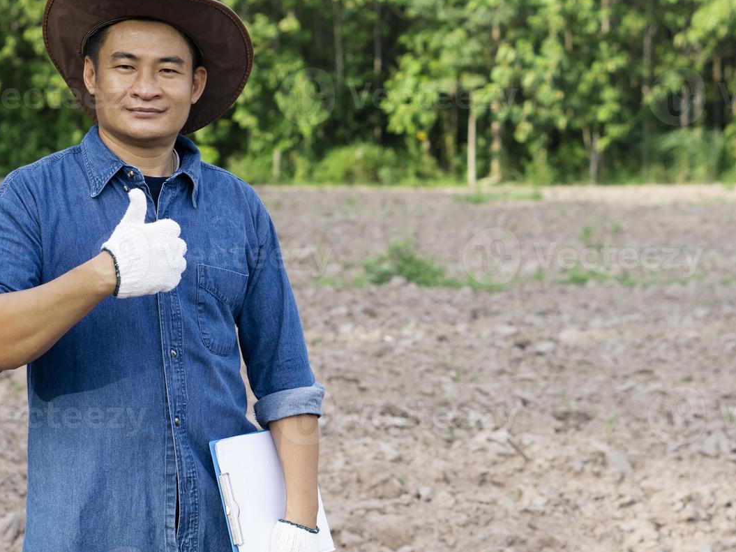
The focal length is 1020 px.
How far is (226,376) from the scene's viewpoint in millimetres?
1833

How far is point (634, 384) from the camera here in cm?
536

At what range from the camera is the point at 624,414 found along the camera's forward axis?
16.4ft

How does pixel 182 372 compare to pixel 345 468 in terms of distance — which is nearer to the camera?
pixel 182 372

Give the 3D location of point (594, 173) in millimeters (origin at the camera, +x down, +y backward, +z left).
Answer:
(-1918, -19094, -4227)

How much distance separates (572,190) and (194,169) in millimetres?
14976

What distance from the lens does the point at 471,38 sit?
18130 mm

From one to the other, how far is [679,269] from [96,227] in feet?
25.9

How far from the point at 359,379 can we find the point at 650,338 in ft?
6.96

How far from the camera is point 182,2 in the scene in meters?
1.72

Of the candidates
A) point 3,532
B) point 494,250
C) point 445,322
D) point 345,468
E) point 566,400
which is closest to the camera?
point 3,532

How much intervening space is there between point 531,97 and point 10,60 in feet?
33.2

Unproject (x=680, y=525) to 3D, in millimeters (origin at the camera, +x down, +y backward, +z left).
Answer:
(927, -3799, -1163)

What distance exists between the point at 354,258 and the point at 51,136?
1281 cm

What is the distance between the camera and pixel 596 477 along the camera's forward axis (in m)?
4.25

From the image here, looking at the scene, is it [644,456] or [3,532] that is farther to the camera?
[644,456]

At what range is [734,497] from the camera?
3.96 meters

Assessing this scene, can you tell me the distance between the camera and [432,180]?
1907cm

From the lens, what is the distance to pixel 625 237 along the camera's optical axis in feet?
35.2

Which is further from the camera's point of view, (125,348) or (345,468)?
(345,468)

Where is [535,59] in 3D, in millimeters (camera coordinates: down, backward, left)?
(-3697, -17439, -2861)

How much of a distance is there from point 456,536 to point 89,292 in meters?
2.45

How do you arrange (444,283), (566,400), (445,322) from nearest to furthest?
(566,400), (445,322), (444,283)
